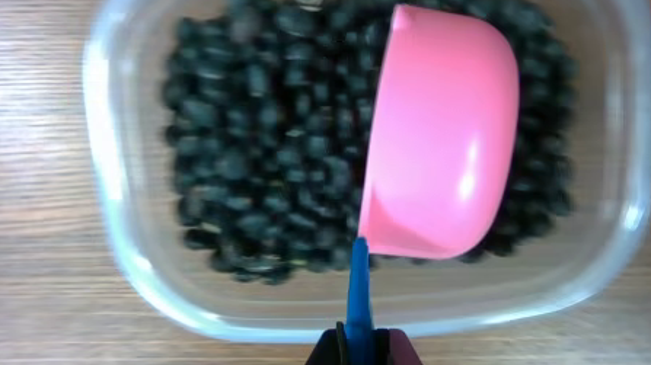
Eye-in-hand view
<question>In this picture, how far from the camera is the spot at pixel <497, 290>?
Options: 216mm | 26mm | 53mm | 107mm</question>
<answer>216mm</answer>
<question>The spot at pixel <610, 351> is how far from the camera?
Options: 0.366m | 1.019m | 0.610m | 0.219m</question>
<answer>0.219m</answer>
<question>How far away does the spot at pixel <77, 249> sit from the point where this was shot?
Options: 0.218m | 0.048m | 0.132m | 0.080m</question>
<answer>0.218m</answer>
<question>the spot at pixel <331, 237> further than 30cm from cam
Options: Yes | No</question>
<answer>No</answer>
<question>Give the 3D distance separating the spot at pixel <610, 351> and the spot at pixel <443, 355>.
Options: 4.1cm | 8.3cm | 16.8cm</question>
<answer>8.3cm</answer>
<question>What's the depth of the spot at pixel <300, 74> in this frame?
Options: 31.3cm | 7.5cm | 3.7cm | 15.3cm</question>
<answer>15.3cm</answer>
